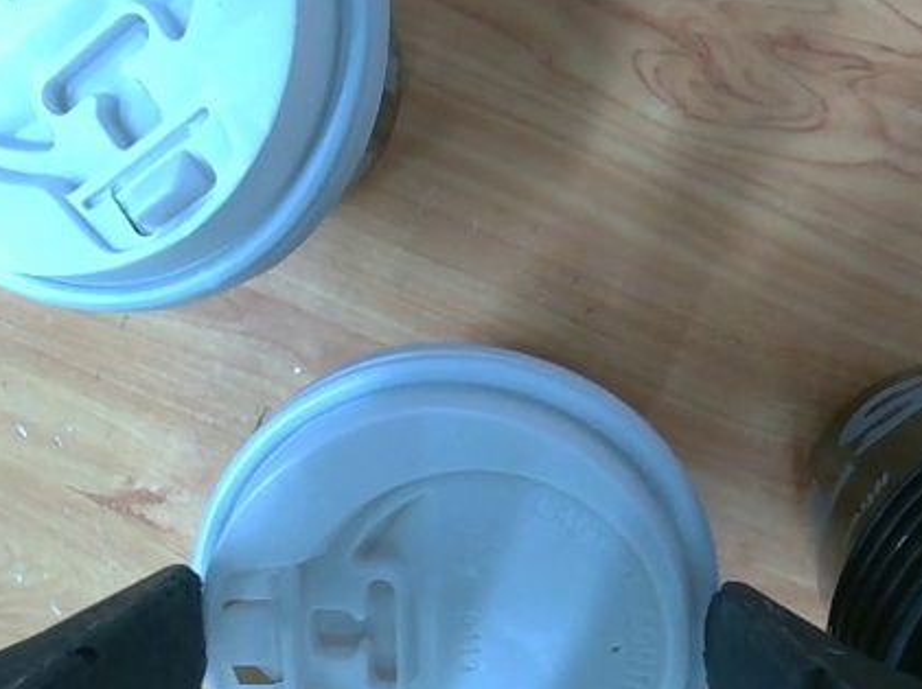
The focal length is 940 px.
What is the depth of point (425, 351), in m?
0.15
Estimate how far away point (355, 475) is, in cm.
14.0
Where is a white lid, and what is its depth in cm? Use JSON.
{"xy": [456, 565], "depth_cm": 14.4}
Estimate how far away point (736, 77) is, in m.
0.22
